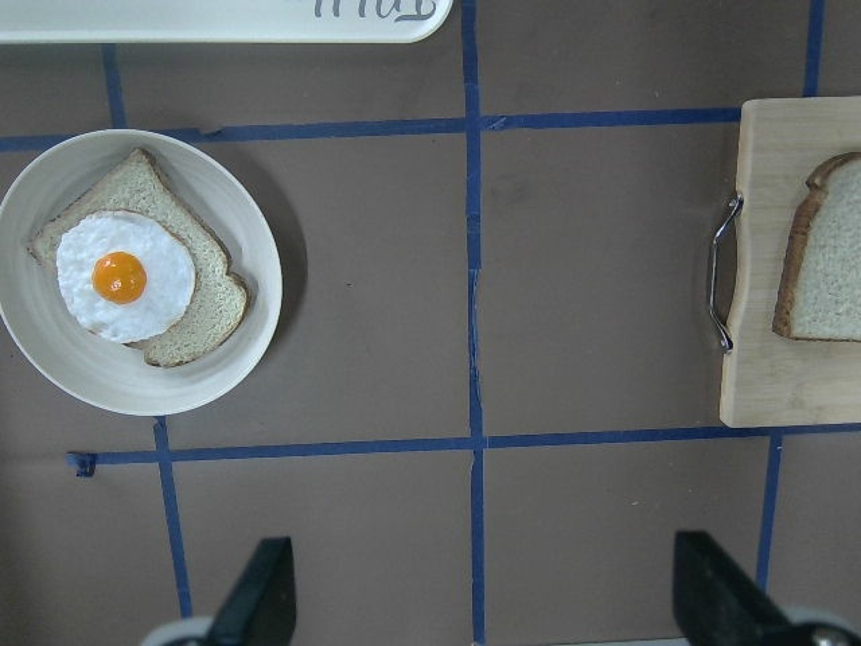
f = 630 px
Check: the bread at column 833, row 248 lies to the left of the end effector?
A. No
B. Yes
A
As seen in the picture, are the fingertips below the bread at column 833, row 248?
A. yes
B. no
A
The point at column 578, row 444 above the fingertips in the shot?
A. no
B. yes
B
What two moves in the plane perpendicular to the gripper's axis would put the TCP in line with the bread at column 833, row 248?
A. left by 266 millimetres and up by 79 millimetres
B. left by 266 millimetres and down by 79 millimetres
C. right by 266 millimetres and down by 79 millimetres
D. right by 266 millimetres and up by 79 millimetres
D
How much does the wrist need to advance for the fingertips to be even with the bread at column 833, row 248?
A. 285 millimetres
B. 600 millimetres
A
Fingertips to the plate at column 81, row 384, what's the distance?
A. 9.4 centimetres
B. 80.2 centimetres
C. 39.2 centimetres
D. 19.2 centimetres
C
